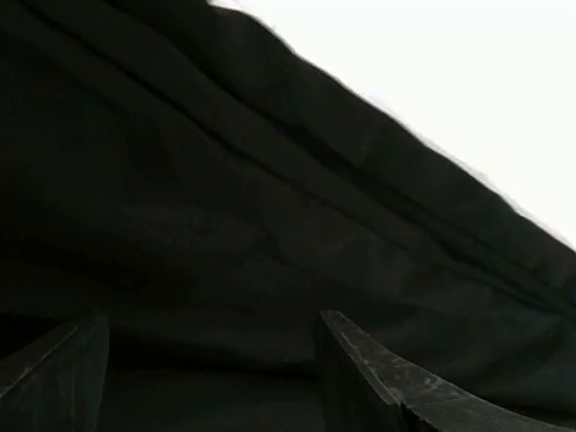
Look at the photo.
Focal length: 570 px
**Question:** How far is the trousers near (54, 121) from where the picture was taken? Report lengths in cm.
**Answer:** 15 cm

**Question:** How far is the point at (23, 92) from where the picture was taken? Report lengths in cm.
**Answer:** 15 cm

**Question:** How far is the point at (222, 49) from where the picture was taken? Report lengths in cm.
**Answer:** 16 cm

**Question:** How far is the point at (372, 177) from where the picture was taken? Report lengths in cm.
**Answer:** 20 cm

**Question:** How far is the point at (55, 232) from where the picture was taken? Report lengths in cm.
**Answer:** 16 cm

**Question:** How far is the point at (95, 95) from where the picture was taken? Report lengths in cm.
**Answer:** 15 cm

